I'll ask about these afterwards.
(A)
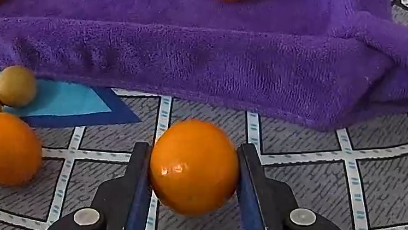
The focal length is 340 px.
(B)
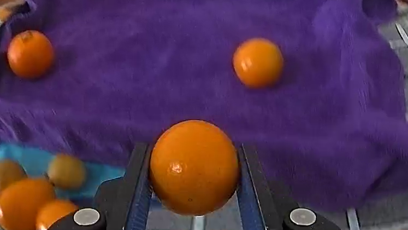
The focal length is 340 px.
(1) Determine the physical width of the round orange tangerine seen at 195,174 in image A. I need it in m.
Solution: 0.029 m.
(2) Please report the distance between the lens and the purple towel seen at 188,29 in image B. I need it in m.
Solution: 0.303 m.
